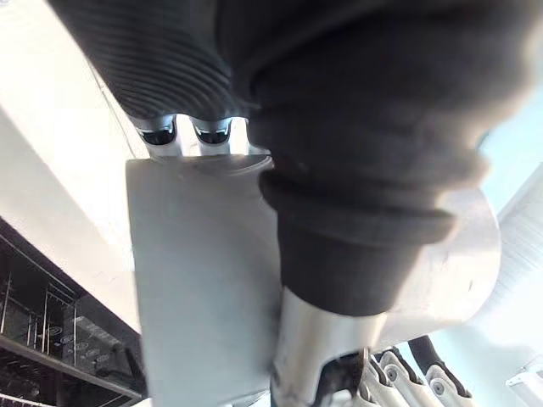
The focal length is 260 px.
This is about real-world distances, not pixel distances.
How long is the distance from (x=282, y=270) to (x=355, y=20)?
61 mm

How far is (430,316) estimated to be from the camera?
10.4 centimetres

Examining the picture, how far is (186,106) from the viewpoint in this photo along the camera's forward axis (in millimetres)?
83

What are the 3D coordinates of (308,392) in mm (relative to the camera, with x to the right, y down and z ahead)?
(9, 55, 78)

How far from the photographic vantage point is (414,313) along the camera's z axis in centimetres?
9.9

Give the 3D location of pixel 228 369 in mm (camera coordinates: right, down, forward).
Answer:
(-16, 50, 81)

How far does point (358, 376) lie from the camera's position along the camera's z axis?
79 millimetres

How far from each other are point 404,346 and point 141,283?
0.16m

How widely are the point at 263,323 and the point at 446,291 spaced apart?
74 mm

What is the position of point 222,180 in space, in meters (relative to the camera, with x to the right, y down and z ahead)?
(-0.021, -0.012, 0.095)

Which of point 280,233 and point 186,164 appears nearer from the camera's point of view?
point 280,233

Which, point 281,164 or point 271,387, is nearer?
point 281,164

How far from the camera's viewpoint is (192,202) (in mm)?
91

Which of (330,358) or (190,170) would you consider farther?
(190,170)

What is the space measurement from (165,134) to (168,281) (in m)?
0.07

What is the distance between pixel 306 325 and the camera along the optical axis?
0.07 meters

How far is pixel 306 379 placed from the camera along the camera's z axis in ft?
0.25

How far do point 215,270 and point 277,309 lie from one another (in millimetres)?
24

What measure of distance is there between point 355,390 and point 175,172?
9.4 centimetres

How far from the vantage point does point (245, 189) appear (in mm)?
95

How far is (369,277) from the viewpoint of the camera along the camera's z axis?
6.1 cm
